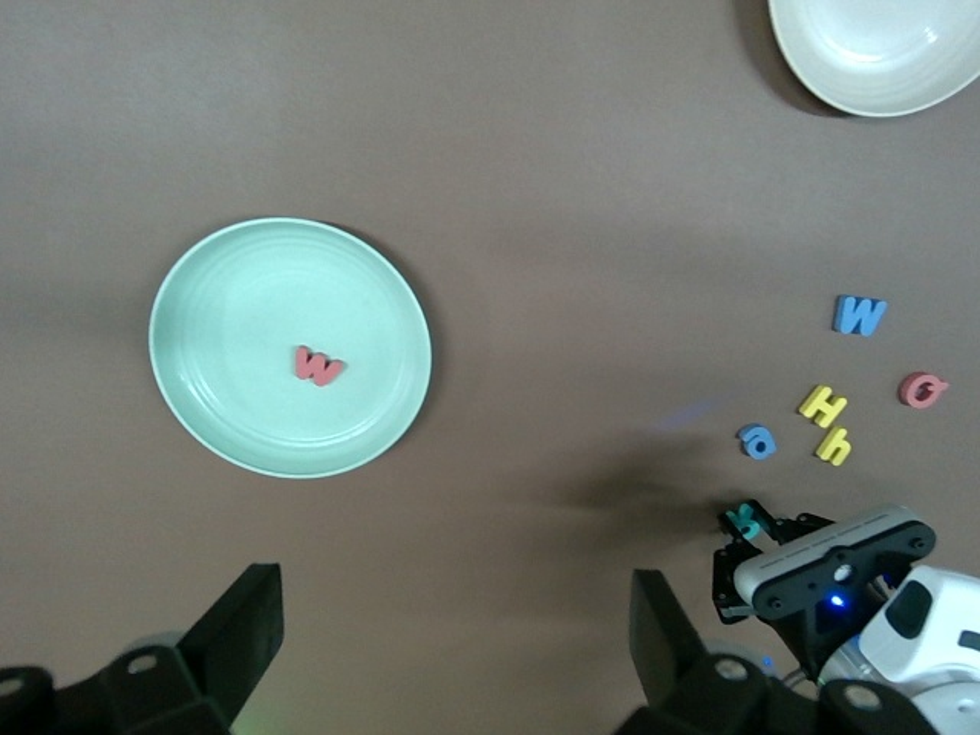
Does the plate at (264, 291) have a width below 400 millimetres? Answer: yes
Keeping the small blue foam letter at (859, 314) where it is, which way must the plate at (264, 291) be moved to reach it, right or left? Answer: right
